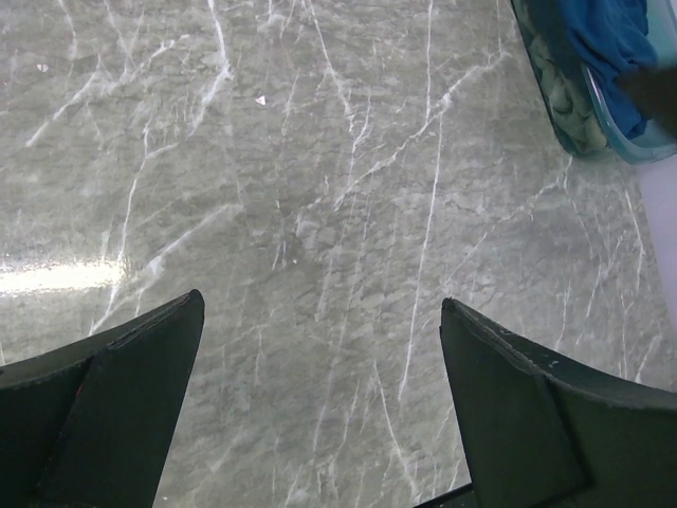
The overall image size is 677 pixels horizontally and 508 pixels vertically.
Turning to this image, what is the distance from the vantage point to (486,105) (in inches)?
20.79

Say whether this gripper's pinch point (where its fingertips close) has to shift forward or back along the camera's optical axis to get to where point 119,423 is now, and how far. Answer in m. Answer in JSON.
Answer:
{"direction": "back", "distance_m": 0.056}

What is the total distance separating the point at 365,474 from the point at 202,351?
0.192 metres

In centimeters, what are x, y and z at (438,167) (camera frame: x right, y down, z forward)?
(11.7, -10.3, 47.9)

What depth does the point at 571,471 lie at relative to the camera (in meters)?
0.066

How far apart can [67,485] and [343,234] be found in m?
0.348

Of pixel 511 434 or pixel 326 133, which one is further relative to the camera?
pixel 326 133

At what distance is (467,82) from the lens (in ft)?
1.704

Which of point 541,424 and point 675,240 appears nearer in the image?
point 541,424

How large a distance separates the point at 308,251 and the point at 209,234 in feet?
0.301

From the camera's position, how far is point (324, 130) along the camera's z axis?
423 mm

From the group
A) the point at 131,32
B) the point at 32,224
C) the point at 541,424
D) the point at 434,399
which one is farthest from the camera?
the point at 434,399

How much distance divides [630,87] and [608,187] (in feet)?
1.473

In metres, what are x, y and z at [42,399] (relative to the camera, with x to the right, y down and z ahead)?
(-0.050, 0.024, 0.070)

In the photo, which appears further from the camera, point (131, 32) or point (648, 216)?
point (648, 216)

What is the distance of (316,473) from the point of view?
36.9cm

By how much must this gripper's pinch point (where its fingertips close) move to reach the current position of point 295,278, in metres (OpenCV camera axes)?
(-0.033, 0.003, 0.238)

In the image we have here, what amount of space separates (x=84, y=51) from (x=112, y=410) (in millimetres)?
359

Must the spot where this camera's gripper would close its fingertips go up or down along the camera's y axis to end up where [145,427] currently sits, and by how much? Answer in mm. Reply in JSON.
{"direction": "down", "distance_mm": 26}

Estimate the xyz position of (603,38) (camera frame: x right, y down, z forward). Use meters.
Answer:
(0.309, -0.253, 0.475)

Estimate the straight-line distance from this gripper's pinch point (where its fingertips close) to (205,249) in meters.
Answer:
0.235

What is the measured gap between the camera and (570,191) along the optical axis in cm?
57.4

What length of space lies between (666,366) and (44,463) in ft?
2.534

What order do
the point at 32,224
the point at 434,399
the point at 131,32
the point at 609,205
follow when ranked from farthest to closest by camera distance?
the point at 609,205
the point at 434,399
the point at 131,32
the point at 32,224

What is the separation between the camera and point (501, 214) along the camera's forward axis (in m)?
0.510

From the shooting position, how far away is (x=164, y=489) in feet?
1.042

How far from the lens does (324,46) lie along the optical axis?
438 mm
